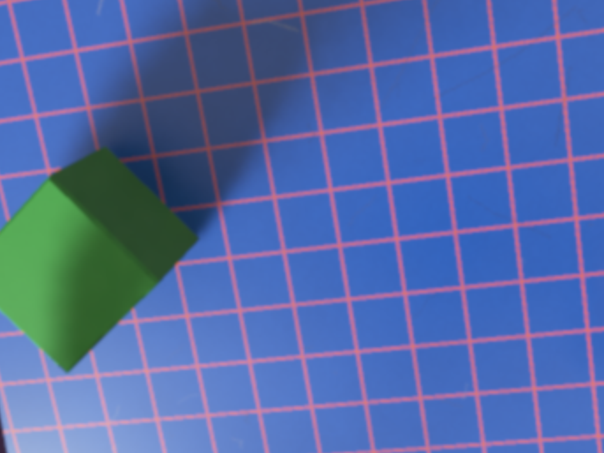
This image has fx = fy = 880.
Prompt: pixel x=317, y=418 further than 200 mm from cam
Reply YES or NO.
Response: NO.

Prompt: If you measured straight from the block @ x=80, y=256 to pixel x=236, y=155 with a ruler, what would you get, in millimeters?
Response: 31 mm.

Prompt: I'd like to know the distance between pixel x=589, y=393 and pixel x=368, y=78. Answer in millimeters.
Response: 65 mm.

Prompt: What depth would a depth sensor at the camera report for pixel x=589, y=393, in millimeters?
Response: 149 mm.

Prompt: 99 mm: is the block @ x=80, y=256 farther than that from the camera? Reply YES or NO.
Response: YES.

